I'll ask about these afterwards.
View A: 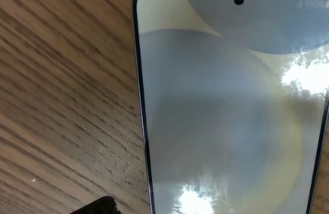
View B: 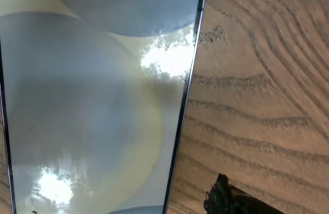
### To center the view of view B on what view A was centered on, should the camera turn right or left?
Left.

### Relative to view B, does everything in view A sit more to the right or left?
Right.

